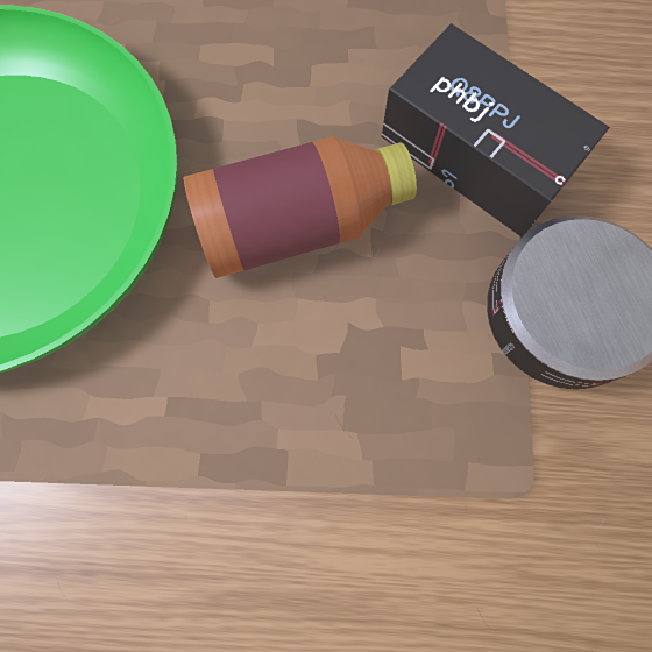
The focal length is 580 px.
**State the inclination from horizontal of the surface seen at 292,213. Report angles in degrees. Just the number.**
38

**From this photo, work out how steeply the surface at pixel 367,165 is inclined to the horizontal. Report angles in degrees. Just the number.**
33

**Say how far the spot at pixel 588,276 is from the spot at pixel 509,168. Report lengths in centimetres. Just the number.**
6.6

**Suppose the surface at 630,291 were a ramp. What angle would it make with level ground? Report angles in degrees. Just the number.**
0

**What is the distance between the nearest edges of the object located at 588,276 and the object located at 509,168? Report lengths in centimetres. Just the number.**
0.5

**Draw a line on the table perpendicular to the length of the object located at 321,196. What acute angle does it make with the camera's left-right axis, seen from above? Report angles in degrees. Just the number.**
73

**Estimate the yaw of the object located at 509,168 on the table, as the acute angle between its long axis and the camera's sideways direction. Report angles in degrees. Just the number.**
40

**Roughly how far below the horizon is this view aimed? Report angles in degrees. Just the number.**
74

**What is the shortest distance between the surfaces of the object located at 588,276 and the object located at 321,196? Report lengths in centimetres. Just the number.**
5.7

